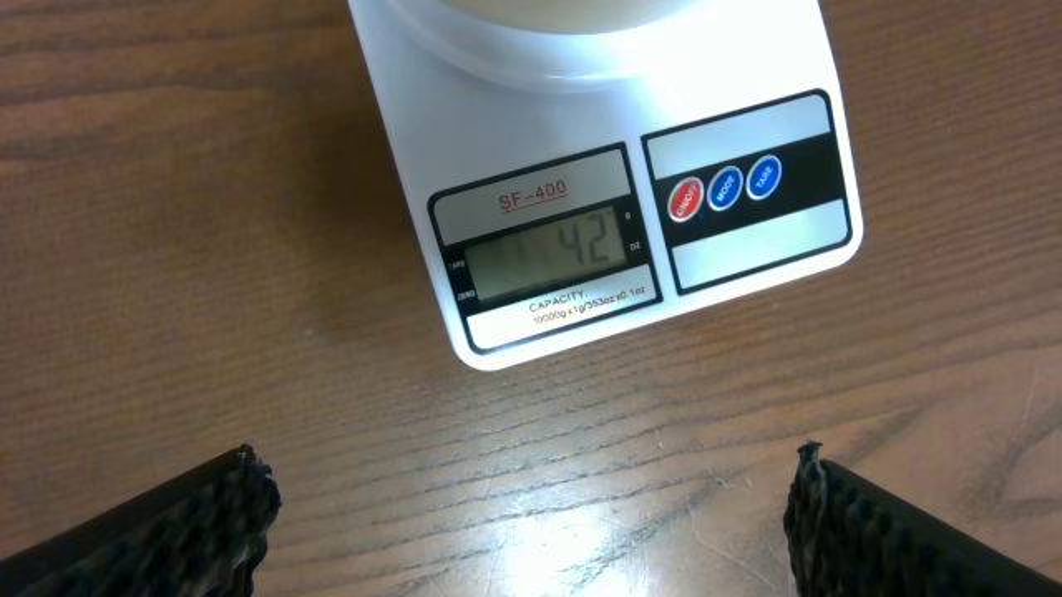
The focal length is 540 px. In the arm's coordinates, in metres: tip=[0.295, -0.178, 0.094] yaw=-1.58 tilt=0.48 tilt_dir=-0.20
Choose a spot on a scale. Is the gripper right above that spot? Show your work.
Scale: pixel (624, 158)
Spot straight below the gripper: (505, 398)
Error right in the picture ≈ 0.037 m
Error up in the picture ≈ 0.081 m
Picture right, in the arm's axes = (cos(yaw), sin(yaw)) = (cos(-1.58), sin(-1.58)) = (-0.009, -1.000)
Picture up, in the arm's axes = (-sin(yaw), cos(yaw)) = (1.000, -0.009)
Move = error right × picture right + error up × picture up = 0.037 × (-0.009, -1.000) + 0.081 × (1.000, -0.009) = (0.081, -0.038) m
New position = tip + move = (0.295, -0.178) + (0.081, -0.038) = (0.376, -0.216) m
Length of the move = √(0.081² + (-0.038)²) = 0.089 m
Lined up (within 0.02 m)? 0.089 ≥ 0.02, so no
